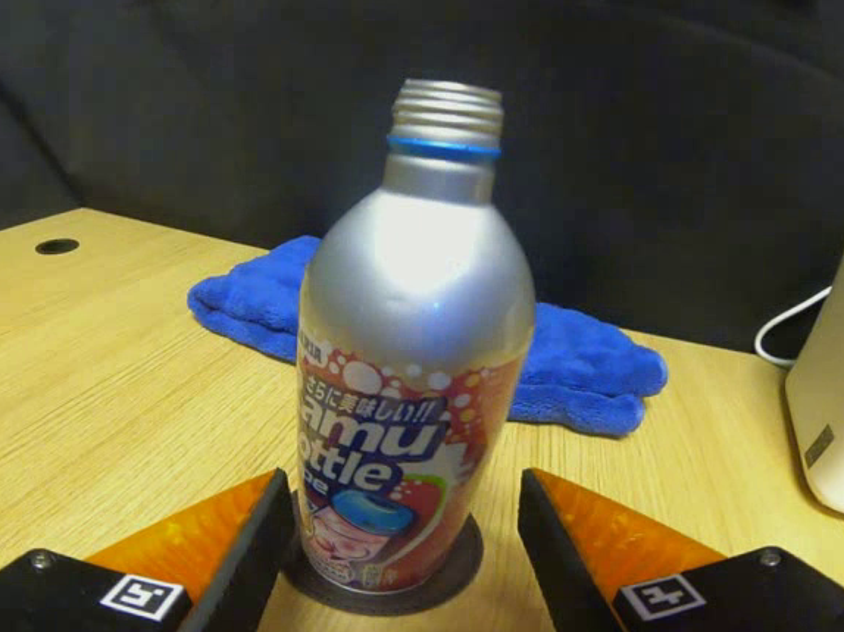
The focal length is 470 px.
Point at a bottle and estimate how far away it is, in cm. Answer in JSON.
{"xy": [415, 287], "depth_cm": 8.8}
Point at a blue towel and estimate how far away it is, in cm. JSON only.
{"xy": [591, 372], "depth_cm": 26.7}
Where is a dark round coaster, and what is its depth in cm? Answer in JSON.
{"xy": [434, 593], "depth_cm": 13.8}
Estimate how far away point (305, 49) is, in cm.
37.2
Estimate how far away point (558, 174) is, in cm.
35.8
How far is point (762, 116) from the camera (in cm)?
27.6
